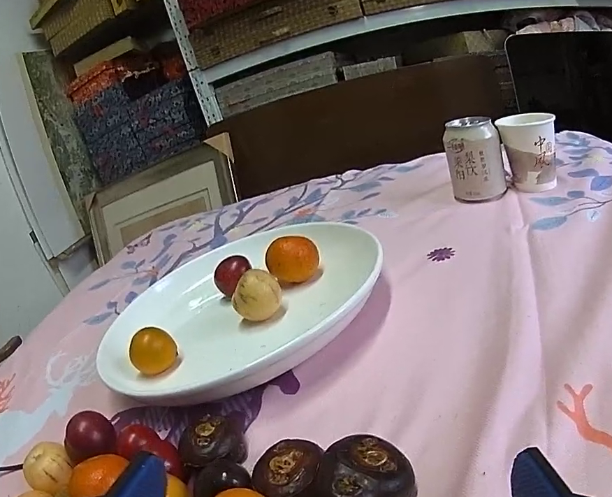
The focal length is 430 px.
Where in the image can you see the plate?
(339, 302)

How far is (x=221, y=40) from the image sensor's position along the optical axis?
4.011ft

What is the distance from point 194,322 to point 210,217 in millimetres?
373

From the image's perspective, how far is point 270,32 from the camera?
1.175 m

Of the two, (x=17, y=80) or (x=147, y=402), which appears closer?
(x=147, y=402)

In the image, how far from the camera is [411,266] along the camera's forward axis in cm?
36.7

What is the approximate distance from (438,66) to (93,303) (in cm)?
103.3

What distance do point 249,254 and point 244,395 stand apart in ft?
0.702

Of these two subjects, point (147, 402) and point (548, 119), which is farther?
point (548, 119)

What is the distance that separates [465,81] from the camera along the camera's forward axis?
108.5 cm

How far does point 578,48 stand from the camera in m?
0.865

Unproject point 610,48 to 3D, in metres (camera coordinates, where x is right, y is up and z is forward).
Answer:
(0.757, 0.574, 0.832)

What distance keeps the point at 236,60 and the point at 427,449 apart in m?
1.304

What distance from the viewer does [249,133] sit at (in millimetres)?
1311

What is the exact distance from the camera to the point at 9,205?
1270 mm

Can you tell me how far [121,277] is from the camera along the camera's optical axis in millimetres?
619

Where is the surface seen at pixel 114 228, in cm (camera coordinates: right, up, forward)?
(-71.2, 10.0, 149.9)

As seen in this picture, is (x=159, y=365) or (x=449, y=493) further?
(x=159, y=365)
